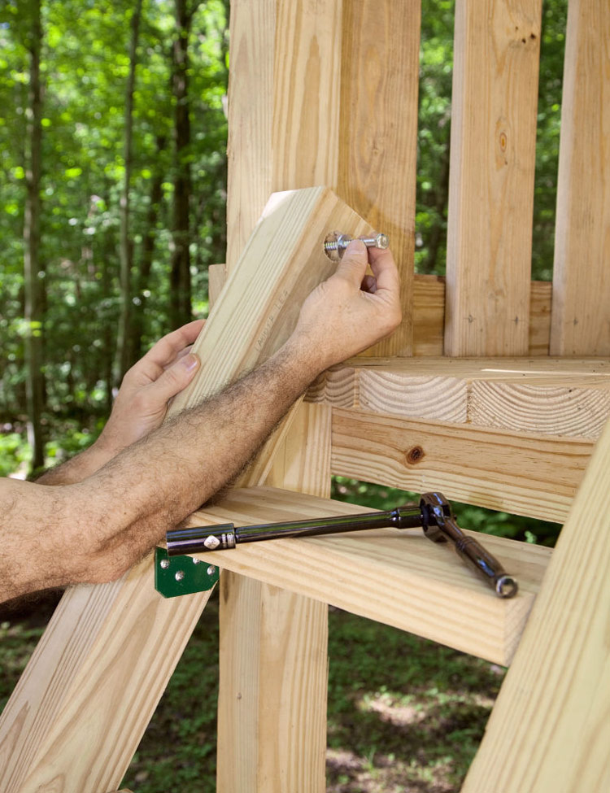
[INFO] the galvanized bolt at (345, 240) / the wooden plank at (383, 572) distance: 20.7in
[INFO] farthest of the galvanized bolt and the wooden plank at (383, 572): The galvanized bolt
